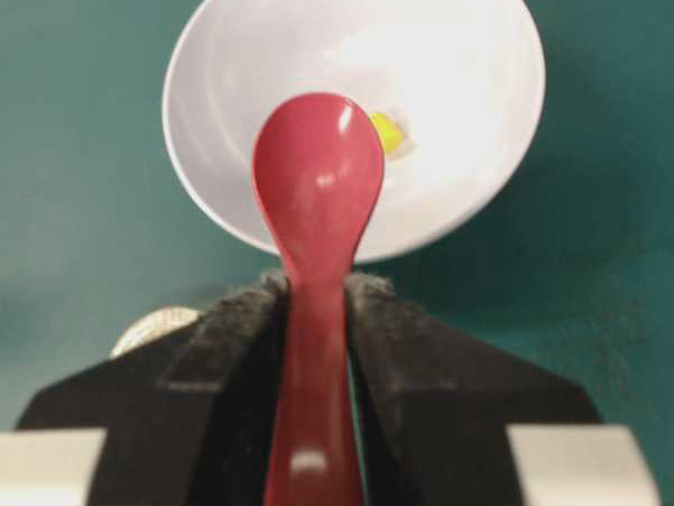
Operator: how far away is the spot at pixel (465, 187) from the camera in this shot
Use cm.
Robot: 29.6 centimetres
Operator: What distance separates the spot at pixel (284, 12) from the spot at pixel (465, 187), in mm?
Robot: 118 millimetres
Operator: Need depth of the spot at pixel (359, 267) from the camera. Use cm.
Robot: 32.7 centimetres
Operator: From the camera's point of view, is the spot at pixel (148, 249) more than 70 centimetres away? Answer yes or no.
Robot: No
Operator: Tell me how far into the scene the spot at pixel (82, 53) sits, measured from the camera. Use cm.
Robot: 39.2 centimetres
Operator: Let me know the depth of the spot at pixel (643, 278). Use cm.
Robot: 31.0 centimetres
